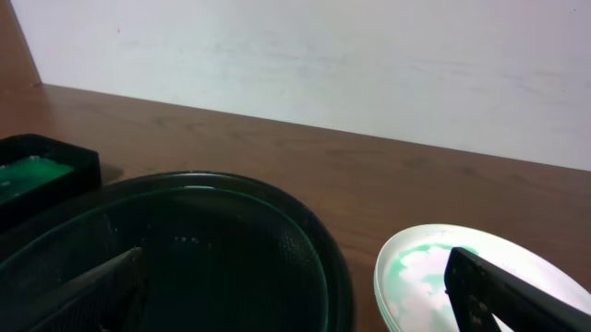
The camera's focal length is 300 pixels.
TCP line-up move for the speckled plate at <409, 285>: right 10.9 cm; down 14.8 cm
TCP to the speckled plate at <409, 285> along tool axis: 13.6 cm
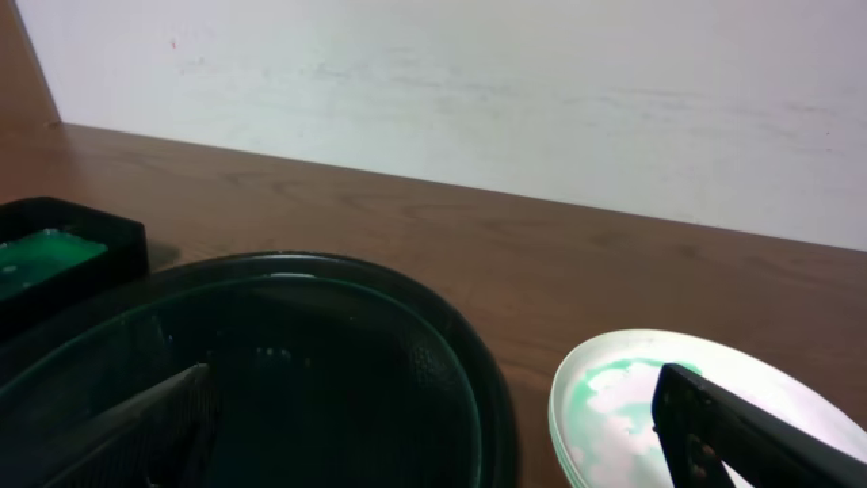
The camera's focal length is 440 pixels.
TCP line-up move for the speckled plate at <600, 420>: right 10.8 cm; down 14.8 cm
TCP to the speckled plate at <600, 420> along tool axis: 13.5 cm
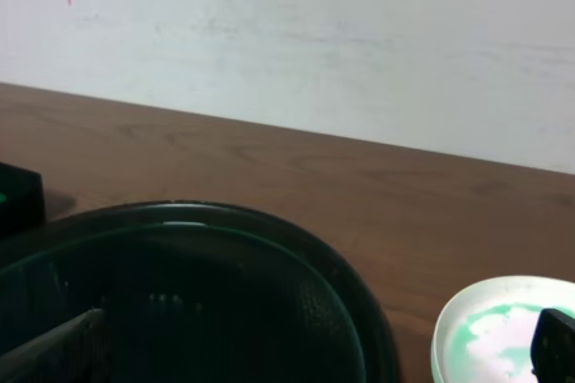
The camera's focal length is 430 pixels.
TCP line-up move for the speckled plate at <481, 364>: right 10.8 cm; down 14.8 cm
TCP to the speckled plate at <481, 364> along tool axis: 13.5 cm
